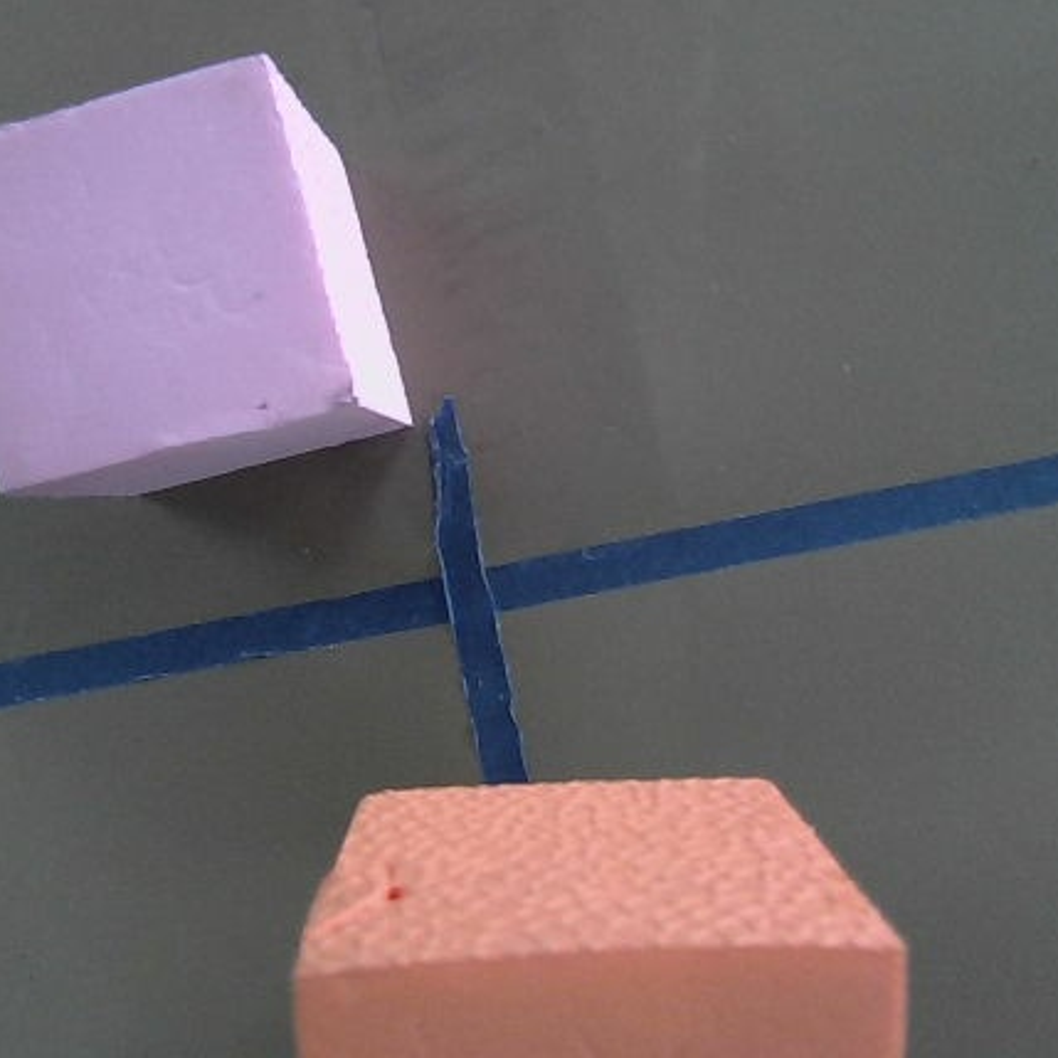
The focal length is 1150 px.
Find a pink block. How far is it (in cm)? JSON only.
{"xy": [543, 921], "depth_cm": 10.6}
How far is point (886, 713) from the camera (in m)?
0.234
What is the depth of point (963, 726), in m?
0.233
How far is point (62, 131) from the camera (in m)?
0.188
